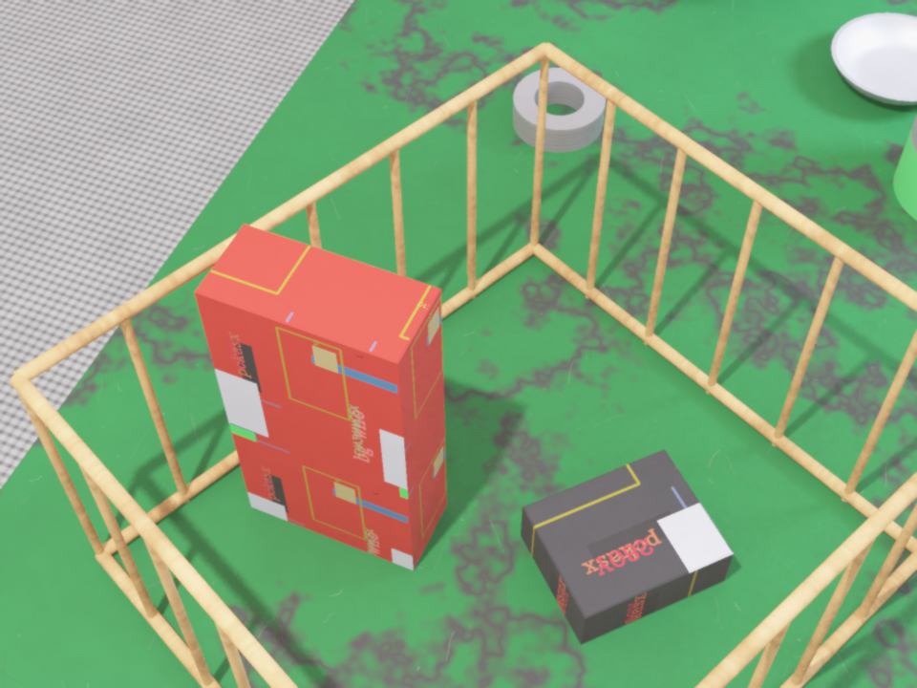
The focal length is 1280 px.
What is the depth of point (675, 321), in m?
0.723
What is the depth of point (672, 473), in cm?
62.8
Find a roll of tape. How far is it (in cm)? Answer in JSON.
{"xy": [559, 127], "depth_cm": 79.2}
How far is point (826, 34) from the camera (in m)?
0.873
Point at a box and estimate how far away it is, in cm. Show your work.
Pixel: (624, 545)
Edge pixels: (545, 578), (703, 508)
Size in the image = sqrt((703 - 545)^2 + (578 - 508)^2) = 173 px
Physical size: about 8.3 cm
Distance = focal length * physical size / size in the image = 1280 * 8.3 / 173 = 61.4 cm
